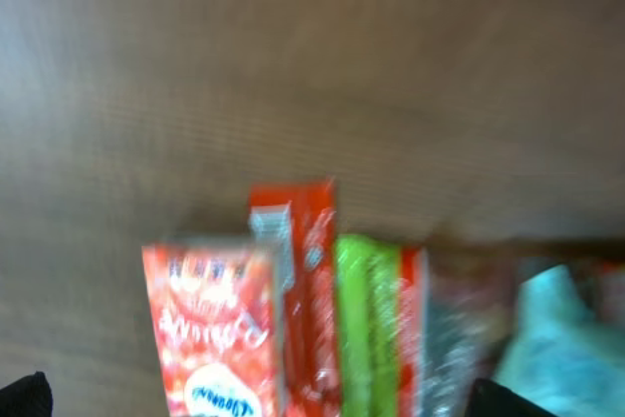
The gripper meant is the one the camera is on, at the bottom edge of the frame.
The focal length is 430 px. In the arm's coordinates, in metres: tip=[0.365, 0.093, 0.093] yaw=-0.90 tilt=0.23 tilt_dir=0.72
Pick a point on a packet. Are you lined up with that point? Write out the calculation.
Packet: at (210, 281)
Spot straight below the gripper: (260, 301)
Gap right in the picture ≈ -0.018 m
Gap up in the picture ≈ 0.006 m
Picture right, in the arm's axes = (cos(yaw), sin(yaw)) = (cos(-0.90), sin(-0.90)) = (0.622, -0.783)
Picture up, in the arm's axes = (-sin(yaw), cos(yaw)) = (0.783, 0.622)
Move = gap right × picture right + gap up × picture up = -0.018 × (0.622, -0.783) + 0.006 × (0.783, 0.622) = (-0.006, 0.018) m
Goal = tip + move = (0.365, 0.093) + (-0.006, 0.018) = (0.359, 0.111) m
Distance to move = √((-0.006)² + 0.018²) = 0.019 m
Lined up (within 0.02 m)? 0.019 < 0.02, so yes
